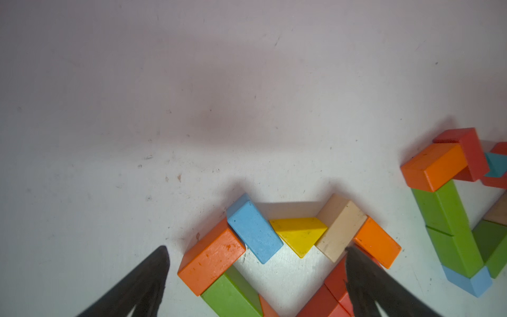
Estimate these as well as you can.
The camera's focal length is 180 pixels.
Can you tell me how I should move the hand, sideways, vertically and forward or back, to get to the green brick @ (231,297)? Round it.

left 2 cm, down 10 cm, forward 3 cm

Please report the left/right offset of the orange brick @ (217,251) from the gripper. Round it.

left 3 cm

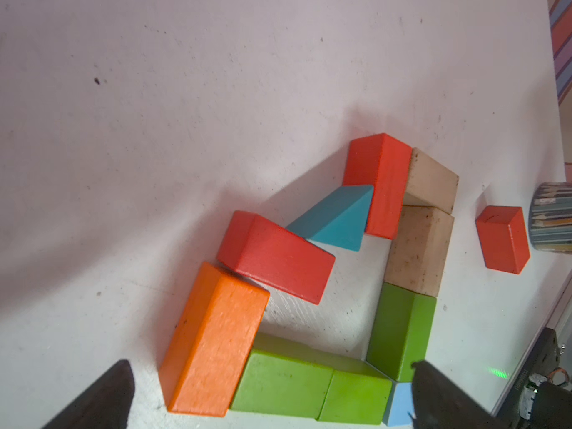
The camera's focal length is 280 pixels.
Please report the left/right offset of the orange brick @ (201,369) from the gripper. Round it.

left 3 cm

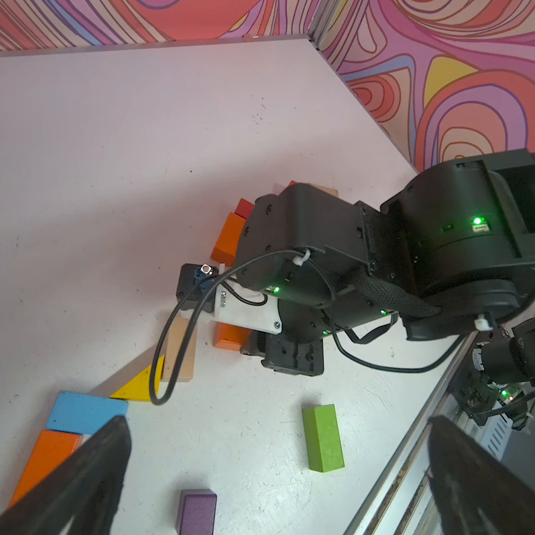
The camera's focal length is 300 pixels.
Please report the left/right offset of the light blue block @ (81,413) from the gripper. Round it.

left 17 cm

